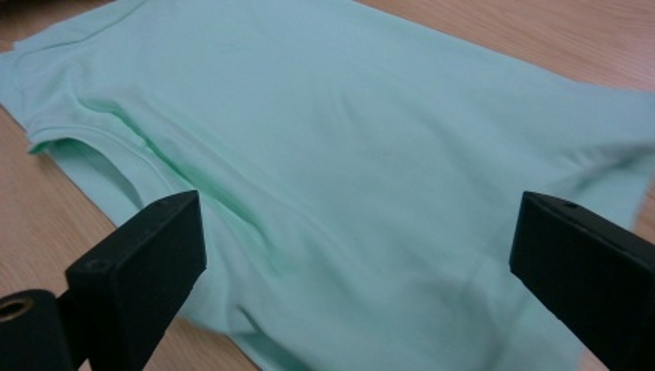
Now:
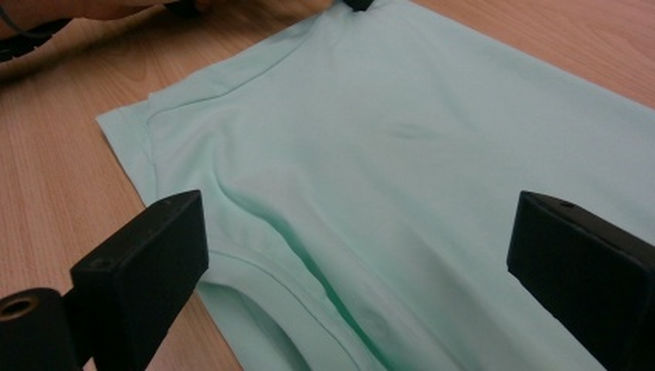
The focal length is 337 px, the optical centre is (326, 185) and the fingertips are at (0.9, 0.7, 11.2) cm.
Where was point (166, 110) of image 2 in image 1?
[30, 53]
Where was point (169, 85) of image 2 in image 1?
[33, 35]
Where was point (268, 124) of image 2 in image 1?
[118, 55]
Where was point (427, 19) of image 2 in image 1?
out of view
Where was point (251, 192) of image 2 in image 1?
[100, 98]
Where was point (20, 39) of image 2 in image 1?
out of view
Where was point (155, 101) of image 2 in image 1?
[20, 47]
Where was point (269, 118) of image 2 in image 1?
[120, 51]
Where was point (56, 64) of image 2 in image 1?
out of view
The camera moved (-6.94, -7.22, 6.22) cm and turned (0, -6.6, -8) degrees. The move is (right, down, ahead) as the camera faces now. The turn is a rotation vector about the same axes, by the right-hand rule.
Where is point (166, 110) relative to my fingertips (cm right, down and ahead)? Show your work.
Same point in image 1: (30, 53)
Lens distortion: small
With the camera's turn undone = (30, 53) rotated by (0, 6.6, 8) degrees = (111, 30)
Parallax in y = 30 - 110 = -80 px
Pixels from centre = 30 - 185 = -155 px
Depth = (focal length * move down - pixels from centre * move ahead) / parallax = (337 * (-7.22) - (-155) * 6.22) / (-80) = (-2433.14 - (-964.1)) / (-80) = -1469.04 / (-80) = 18.4 cm
Right of the camera = (x - centre x) * depth / focal length = (166 - 326) * 18.4 / 337 = -8.7 cm
Down from the camera = (y - centre y) * depth / focal length = (110 - 185) * 18.4 / 337 = -4.1 cm
Offset = (right, down, depth) - fingertips = (-8.7, -4.1, 18.4) - (0.9, 0.7, 11.2) = (-9.6, -4.8, 7.2) cm
Would closing now pinch that exact spot? no
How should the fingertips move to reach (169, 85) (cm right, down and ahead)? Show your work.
Same point in image 1: (33, 35)
Lens distortion: small
With the camera's turn undone = (33, 35) rotated by (0, 6.6, 8) degrees = (116, 14)
Parallax in y = 14 - 85 = -71 px
Pixels from centre = 14 - 185 = -171 px
Depth = (focal length * move down - pixels from centre * move ahead) / parallax = (337 * (-7.22) - (-171) * 6.22) / (-71) = (-2433.14 - (-1063.62)) / (-71) = -1369.52 / (-71) = 19.3 cm
Right of the camera = (x - centre x) * depth / focal length = (169 - 326) * 19.3 / 337 = -9.0 cm
Down from the camera = (y - centre y) * depth / focal length = (85 - 185) * 19.3 / 337 = -5.7 cm
Offset = (right, down, depth) - fingertips = (-9.0, -5.7, 19.3) - (0.9, 0.7, 11.2) = (-9.9, -6.4, 8.1) cm
Would closing now pinch that exact spot? no
